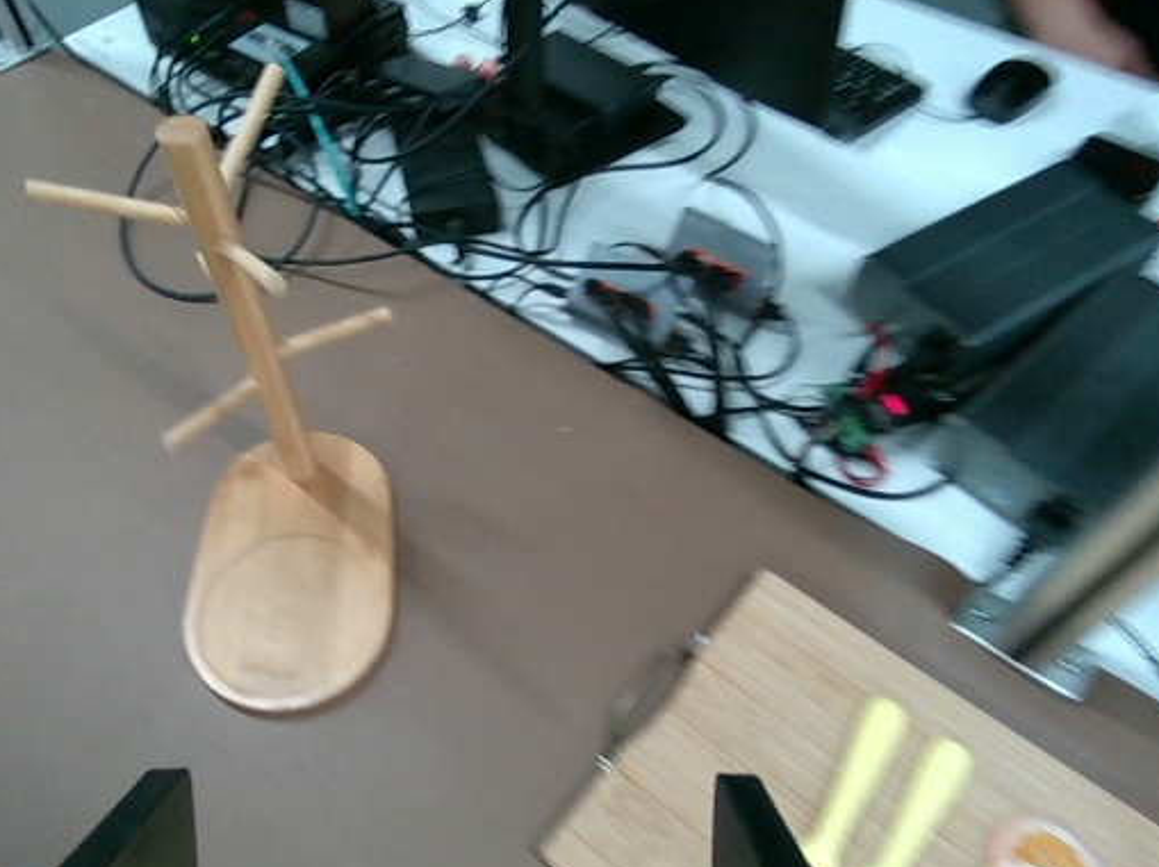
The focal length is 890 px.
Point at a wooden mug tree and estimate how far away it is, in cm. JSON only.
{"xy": [290, 592], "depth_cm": 59.6}
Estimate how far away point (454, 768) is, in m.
0.54
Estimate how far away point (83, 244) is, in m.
0.81
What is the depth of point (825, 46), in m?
0.68
